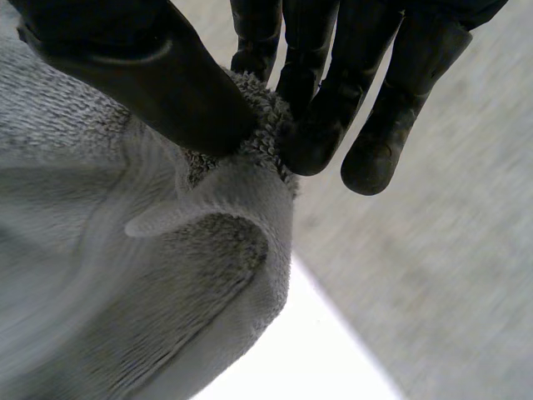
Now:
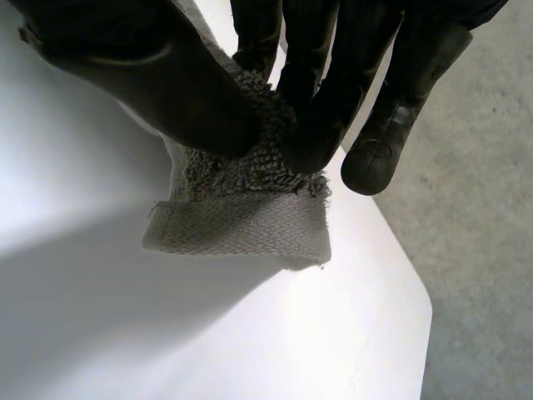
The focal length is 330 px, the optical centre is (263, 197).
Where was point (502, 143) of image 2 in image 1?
[476, 255]
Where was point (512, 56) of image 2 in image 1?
[460, 164]
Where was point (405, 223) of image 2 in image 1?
[392, 352]
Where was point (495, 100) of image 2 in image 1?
[456, 209]
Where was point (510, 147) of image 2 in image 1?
[485, 259]
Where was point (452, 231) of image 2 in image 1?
[447, 359]
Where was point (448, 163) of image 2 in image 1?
[423, 280]
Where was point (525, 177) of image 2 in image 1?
[511, 291]
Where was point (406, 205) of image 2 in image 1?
[388, 330]
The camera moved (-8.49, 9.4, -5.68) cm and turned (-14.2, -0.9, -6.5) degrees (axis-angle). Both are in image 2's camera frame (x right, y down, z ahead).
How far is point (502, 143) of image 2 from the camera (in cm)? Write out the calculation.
In image 1: (476, 255)
Lens distortion: small
Without the rotation = (476, 255) rotated by (14.2, 0.9, 6.5) degrees = (476, 197)
Disparity in y = 197 - 143 = 54 px
Pixels from centre = 197 - 197 = 0 px
Depth = (focal length × move down - pixels from centre × move ahead) / disparity = (330 × 9.4 - 0 × (-5.68)) / 54 = (3102 - 0) / 54 = 3102 / 54 = 57.4 cm
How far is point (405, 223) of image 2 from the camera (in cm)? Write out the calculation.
In image 1: (392, 352)
Lens distortion: small
Without the rotation = (392, 352) rotated by (14.2, 0.9, 6.5) degrees = (374, 274)
Disparity in y = 274 - 223 = 51 px
Pixels from centre = 274 - 197 = 77 px
Depth = (focal length × move down - pixels from centre × move ahead) / disparity = (330 × 9.4 - 77 × (-5.68)) / 51 = (3102 - (-437.36)) / 51 = 3539.36 / 51 = 69.4 cm
